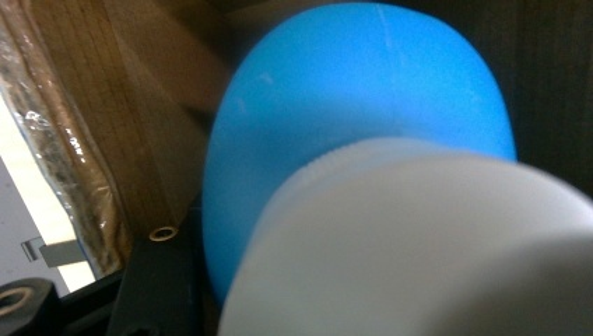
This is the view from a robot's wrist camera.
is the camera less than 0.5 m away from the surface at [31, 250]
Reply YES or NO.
YES

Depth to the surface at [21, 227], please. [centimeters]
Its depth is about 26.2 cm.

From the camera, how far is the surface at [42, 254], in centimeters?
About 26.6 cm.

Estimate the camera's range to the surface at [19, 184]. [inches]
9.7 in or so.

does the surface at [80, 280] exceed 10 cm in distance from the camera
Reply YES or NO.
YES

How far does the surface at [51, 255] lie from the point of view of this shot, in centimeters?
Roughly 26.6 cm from the viewpoint.

